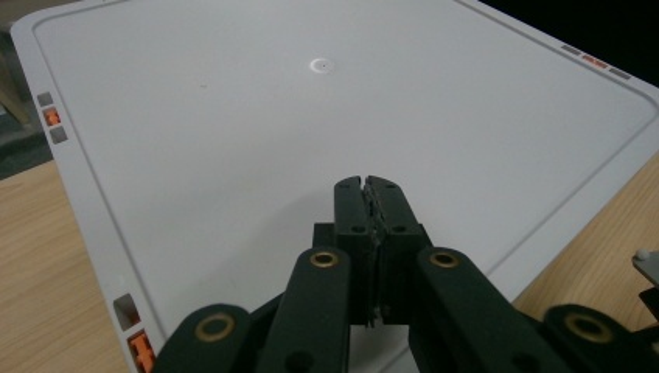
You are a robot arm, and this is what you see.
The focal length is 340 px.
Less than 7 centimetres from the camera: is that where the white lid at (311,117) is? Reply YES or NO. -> NO
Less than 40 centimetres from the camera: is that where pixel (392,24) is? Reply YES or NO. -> YES
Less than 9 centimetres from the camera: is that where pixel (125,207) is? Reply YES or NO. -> NO
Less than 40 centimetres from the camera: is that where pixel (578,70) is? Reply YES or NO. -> YES
